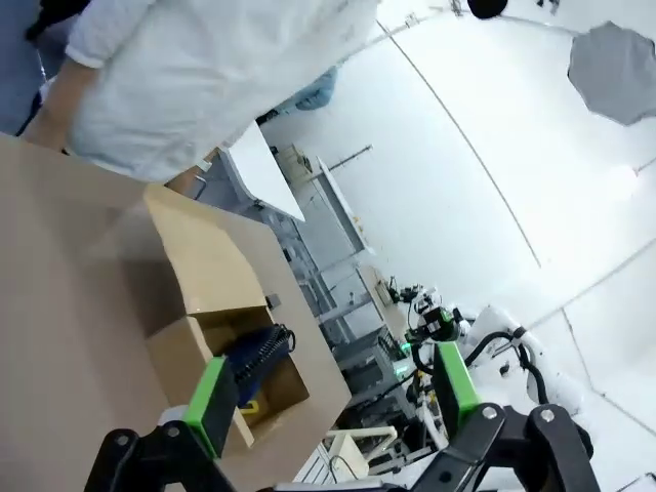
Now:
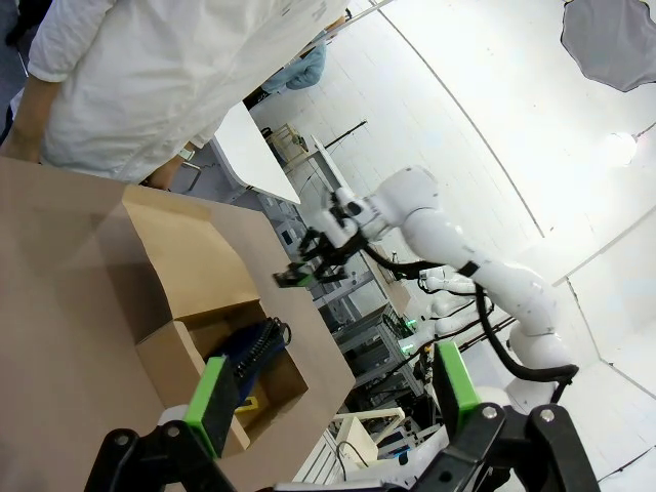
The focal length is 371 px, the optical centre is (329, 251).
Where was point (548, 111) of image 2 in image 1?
[551, 143]
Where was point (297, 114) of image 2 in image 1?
[304, 135]
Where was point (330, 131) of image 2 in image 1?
[335, 154]
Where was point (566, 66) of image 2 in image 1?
[571, 99]
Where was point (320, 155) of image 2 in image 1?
[324, 176]
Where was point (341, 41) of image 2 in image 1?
[352, 66]
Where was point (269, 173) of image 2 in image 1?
[275, 189]
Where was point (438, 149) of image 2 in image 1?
[440, 176]
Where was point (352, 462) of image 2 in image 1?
[343, 476]
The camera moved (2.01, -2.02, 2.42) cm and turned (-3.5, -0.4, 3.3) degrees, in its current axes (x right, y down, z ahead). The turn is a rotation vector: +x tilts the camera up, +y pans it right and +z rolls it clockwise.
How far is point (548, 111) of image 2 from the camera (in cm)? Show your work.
Match in image 1: (551, 143)
Lens distortion: too large to triangulate
Depth by eye: about 366.6 cm
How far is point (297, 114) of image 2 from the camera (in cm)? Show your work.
Match in image 1: (304, 135)
Lens distortion: too large to triangulate
Depth by eye: about 459.1 cm
